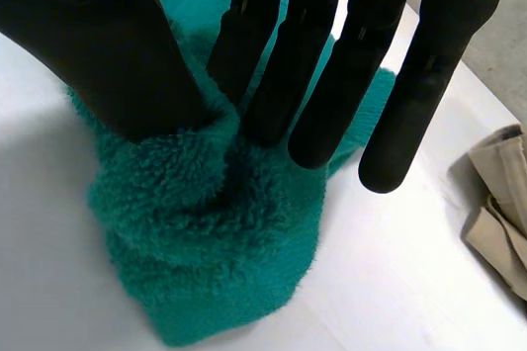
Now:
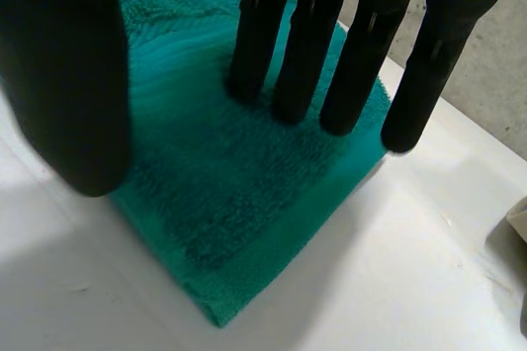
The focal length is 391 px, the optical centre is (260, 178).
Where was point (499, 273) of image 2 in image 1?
[454, 195]
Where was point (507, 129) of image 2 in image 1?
[490, 69]
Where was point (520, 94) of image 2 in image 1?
[508, 37]
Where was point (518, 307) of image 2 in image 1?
[462, 220]
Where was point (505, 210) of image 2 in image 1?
[469, 145]
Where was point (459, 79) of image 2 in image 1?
hidden
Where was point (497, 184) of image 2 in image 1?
[469, 122]
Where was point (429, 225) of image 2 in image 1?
hidden
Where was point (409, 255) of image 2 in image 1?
hidden
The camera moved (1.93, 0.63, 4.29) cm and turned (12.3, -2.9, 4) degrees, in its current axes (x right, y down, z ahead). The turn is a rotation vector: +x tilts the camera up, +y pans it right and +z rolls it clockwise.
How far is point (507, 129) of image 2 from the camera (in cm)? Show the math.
In image 1: (490, 69)
Lens distortion: small
Corrected for the turn = (490, 69) rotated by (-12.3, 2.9, -4) degrees = (502, 138)
Disparity in y = 138 − 129 = 9 px, too small to triangulate
Depth ≈ 51.4 cm
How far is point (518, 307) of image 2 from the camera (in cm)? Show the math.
In image 1: (462, 220)
Lens distortion: small
Corrected for the turn = (462, 220) rotated by (-12.3, 2.9, -4) degrees = (503, 294)
Disparity in x = 503 − 518 = -15 px
Pixels from centre = 503 − 260 = 243 px
Depth = (focal length × move right − pixels from centre × move ahead) ÷ disparity = (391 × 1.93 − 243 × 4.29) ÷ (-15) = (754.63 − 1042.47) ÷ (-15) = -287.84 ÷ (-15) = 19.2 cm
